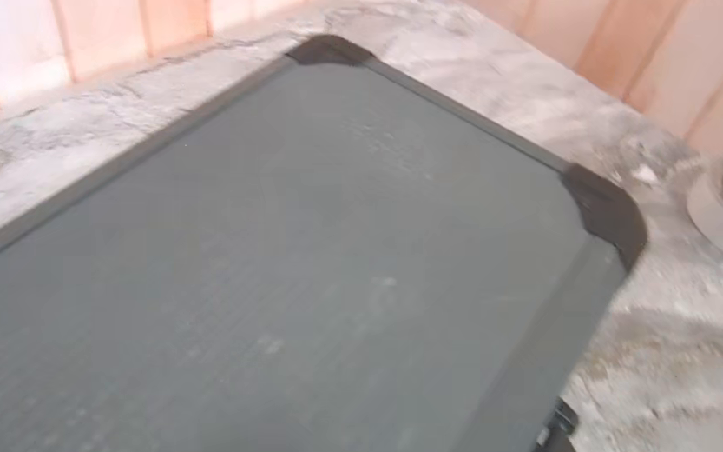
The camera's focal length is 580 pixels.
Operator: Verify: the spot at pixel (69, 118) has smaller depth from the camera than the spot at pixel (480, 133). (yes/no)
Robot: No
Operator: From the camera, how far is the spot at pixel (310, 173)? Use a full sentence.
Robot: The spot at pixel (310, 173) sits 268 millimeters from the camera.
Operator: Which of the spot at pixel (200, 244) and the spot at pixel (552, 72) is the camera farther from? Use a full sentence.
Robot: Measured from the camera, the farther of the spot at pixel (200, 244) and the spot at pixel (552, 72) is the spot at pixel (552, 72).
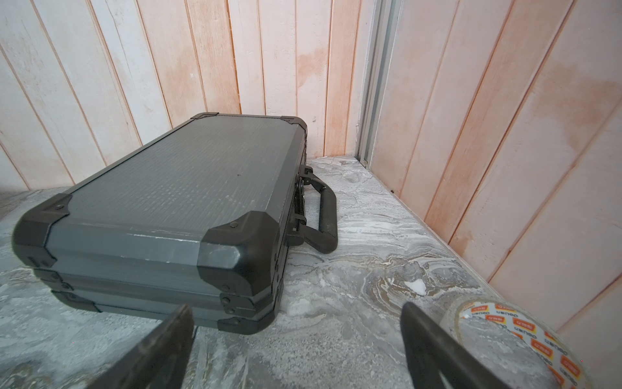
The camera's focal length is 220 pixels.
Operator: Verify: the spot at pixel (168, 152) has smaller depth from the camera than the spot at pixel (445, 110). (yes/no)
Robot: Yes
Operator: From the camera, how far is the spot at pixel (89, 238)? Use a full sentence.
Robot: The spot at pixel (89, 238) sits 167 millimeters from the camera.
